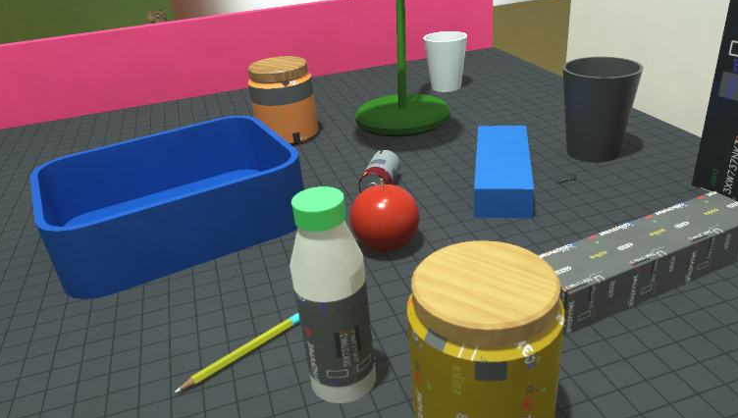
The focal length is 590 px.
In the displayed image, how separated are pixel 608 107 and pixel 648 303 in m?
0.257

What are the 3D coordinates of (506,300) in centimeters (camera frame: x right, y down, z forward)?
(7.1, 4.7, 30.2)

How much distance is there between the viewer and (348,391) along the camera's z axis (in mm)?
382

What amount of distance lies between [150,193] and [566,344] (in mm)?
489

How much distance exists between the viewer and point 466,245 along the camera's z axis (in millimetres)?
350

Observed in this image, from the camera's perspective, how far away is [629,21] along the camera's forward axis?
40.07 inches

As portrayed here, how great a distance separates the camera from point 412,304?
332mm

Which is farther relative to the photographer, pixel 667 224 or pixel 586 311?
pixel 667 224

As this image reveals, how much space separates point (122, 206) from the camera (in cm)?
66.2

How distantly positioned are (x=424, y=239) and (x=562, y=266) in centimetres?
15.2

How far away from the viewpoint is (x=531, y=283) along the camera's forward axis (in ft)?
1.027

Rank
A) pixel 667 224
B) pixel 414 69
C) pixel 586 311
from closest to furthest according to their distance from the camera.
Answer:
pixel 586 311 < pixel 667 224 < pixel 414 69

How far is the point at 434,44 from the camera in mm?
887

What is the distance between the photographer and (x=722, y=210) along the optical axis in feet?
1.575

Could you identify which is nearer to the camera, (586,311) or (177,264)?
(586,311)

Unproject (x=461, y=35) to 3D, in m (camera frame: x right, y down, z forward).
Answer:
(0.145, -0.271, 0.920)

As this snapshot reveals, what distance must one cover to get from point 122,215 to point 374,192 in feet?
0.703

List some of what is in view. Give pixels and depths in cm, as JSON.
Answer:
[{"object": "block", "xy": [502, 173], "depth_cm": 58.9}, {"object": "jar", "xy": [485, 346], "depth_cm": 29.5}, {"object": "bottle", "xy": [332, 297], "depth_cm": 34.4}, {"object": "cup", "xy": [446, 59], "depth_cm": 89.5}]
